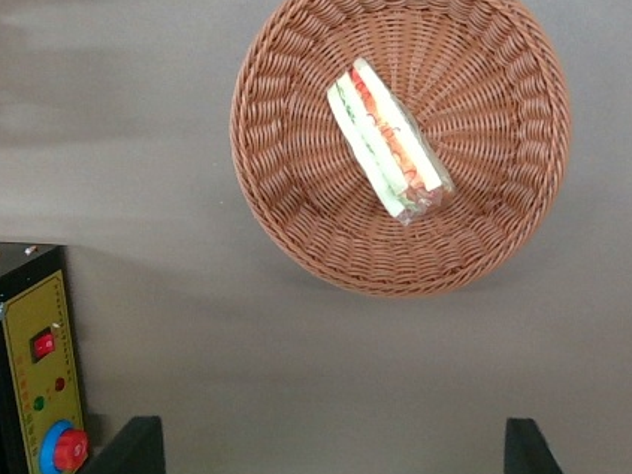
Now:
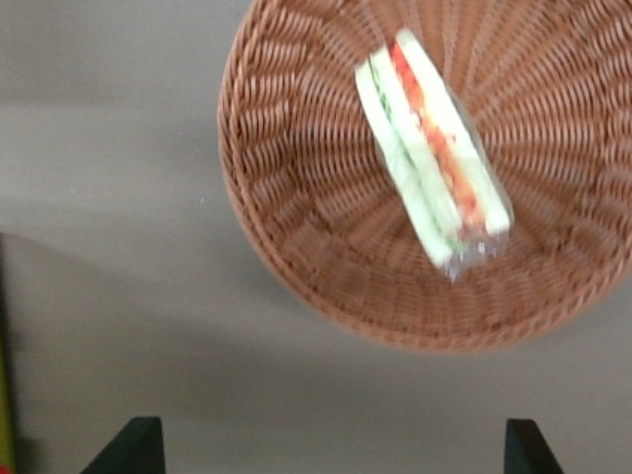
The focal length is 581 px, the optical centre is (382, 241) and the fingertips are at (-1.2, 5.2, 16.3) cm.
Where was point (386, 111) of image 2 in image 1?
[351, 117]
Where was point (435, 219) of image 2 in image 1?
[390, 186]
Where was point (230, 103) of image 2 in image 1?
[238, 123]
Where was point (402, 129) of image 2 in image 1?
[363, 128]
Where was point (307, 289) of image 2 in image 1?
[307, 257]
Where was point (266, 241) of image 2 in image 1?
[273, 223]
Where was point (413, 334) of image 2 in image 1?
[390, 283]
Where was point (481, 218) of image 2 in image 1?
[421, 180]
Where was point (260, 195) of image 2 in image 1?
[266, 190]
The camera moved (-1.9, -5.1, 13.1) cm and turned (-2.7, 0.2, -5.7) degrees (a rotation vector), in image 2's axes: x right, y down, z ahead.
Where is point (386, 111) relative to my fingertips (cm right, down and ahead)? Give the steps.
In image 1: (351, 117)
Lens distortion: small
Corrected for the turn = (351, 117) rotated by (2.7, -0.2, 5.7) degrees = (363, 85)
Disparity in y = 85 - 111 = -26 px
Pixels from centre = 85 - 241 = -156 px
Depth = (focal length · move down - pixels from centre · move ahead) / disparity = (581 · (-5.1) - (-156) · 13.1) / (-26) = (-2963.1 - (-2043.6)) / (-26) = -919.5 / (-26) = 35.4 cm
Right of the camera = (x - centre x) · depth / focal length = (386 - 382) · 35.4 / 581 = 0.2 cm
Down from the camera = (y - centre y) · depth / focal length = (111 - 241) · 35.4 / 581 = -7.9 cm
From the fingertips = (right, down, depth) - fingertips = (0.2, -7.9, 35.4) - (-1.2, 5.2, 16.3) = (1.4, -13.1, 19.1) cm
Is that point where the fingertips would close? no
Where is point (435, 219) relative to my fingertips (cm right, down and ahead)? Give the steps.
In image 1: (390, 186)
Lens distortion: small
Corrected for the turn = (390, 186) rotated by (2.7, -0.2, 5.7) degrees = (395, 159)
Disparity in y = 159 - 219 = -60 px
Pixels from centre = 159 - 241 = -82 px
Depth = (focal length · move down - pixels from centre · move ahead) / disparity = (581 · (-5.1) - (-82) · 13.1) / (-60) = (-2963.1 - (-1074.2)) / (-60) = -1888.9 / (-60) = 31.5 cm
Right of the camera = (x - centre x) · depth / focal length = (435 - 382) · 31.5 / 581 = 2.9 cm
Down from the camera = (y - centre y) · depth / focal length = (219 - 241) · 31.5 / 581 = -1.2 cm
From the fingertips = (right, down, depth) - fingertips = (2.9, -1.2, 31.5) - (-1.2, 5.2, 16.3) = (4.1, -6.4, 15.2) cm
Is that point where the fingertips would close? no
